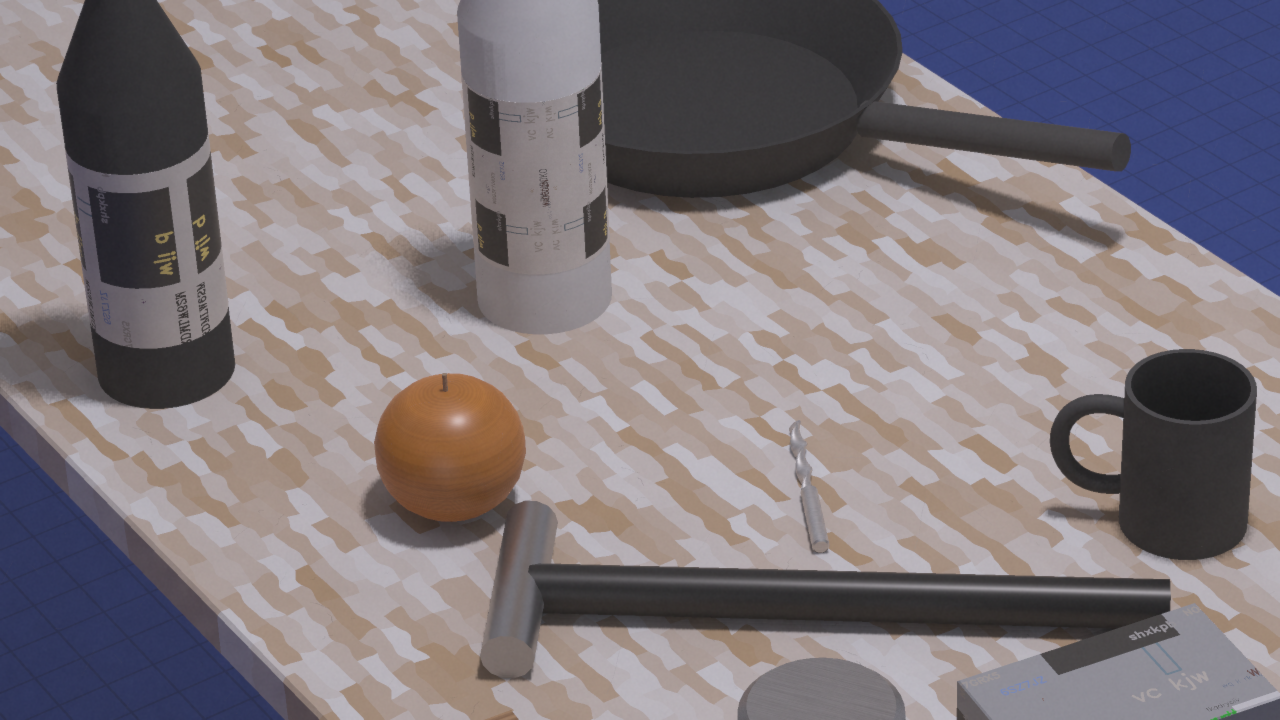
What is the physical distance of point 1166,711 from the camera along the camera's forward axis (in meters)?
1.725

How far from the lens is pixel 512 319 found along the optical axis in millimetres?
2101

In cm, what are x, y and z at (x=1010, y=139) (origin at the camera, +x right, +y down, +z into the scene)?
(21.0, -12.5, 214.5)

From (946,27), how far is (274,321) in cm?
221.7

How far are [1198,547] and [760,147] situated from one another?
0.400 metres

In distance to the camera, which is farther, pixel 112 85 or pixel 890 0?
pixel 890 0

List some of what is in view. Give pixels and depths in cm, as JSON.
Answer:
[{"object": "hammer", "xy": [778, 594], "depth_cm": 187.0}]

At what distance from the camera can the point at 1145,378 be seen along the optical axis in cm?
191.8

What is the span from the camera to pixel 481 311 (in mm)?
2122

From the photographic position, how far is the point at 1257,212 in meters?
3.904

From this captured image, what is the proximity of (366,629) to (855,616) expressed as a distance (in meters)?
0.245

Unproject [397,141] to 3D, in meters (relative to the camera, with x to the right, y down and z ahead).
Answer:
(-0.146, -0.132, 2.277)

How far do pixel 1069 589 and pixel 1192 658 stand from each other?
116 mm

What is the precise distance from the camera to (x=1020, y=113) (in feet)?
13.394

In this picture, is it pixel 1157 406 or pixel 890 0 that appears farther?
pixel 890 0

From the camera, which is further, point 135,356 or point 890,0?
point 890,0

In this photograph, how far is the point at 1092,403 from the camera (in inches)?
75.00

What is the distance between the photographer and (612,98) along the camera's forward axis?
7.552ft
